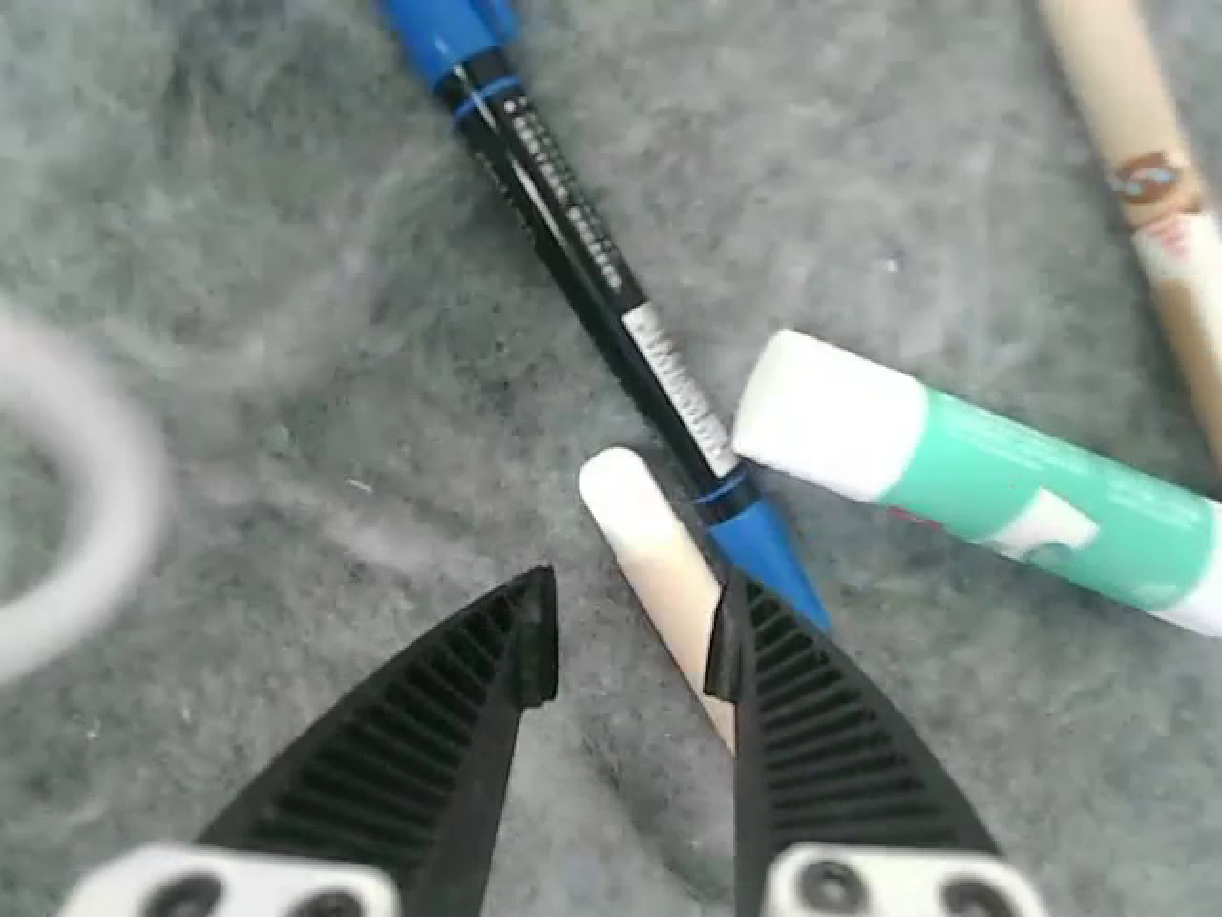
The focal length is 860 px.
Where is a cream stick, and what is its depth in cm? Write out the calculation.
Pixel: (642, 526)
Edges: (645, 613), (713, 573)
Apparent size = sqrt((713 - 645)^2 + (613 - 573)^2) = 79 px
Physical size: about 1.3 cm
Depth = focal length * physical size / apparent size = 860 * 1.3 / 79 = 14.2 cm
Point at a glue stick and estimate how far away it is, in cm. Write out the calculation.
Pixel: (974, 476)
Edges: (971, 542), (1017, 422)
Apparent size = sqrt((1017 - 971)^2 + (542 - 422)^2) = 129 px
Physical size: about 1.9 cm
Depth = focal length * physical size / apparent size = 860 * 1.9 / 129 = 12.7 cm
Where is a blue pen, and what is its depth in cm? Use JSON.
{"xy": [592, 247], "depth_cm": 12.8}
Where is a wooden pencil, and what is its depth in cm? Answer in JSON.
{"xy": [1144, 174], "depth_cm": 12.8}
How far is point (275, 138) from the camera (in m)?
0.13
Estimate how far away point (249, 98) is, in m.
0.13
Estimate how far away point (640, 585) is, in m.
0.14
